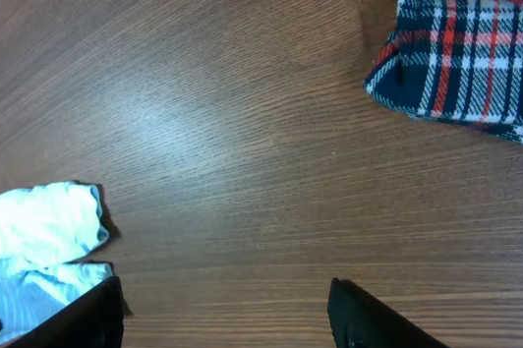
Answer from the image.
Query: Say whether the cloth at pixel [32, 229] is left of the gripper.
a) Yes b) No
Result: a) Yes
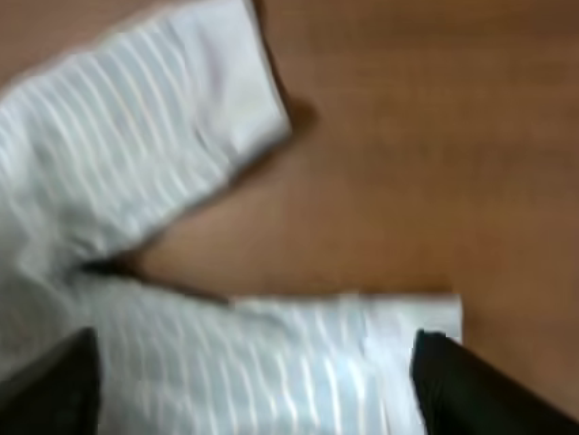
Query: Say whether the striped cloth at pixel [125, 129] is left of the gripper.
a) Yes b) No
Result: a) Yes
